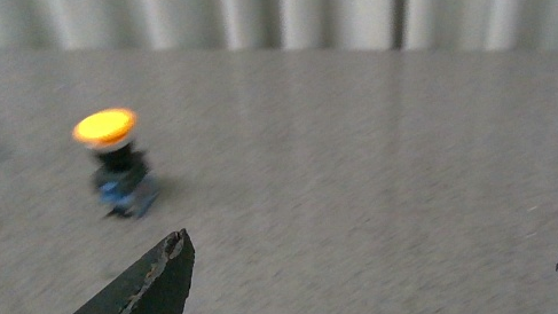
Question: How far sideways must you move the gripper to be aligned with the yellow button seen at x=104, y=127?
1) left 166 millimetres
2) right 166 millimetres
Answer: 1

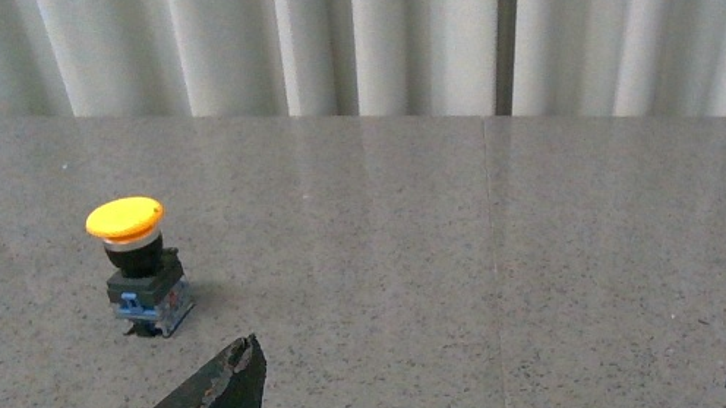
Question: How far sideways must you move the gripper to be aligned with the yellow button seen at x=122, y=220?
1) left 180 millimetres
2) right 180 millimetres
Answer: 1

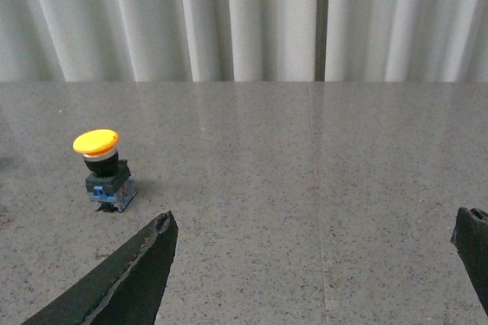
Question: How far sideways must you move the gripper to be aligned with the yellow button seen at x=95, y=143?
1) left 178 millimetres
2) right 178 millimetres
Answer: 1

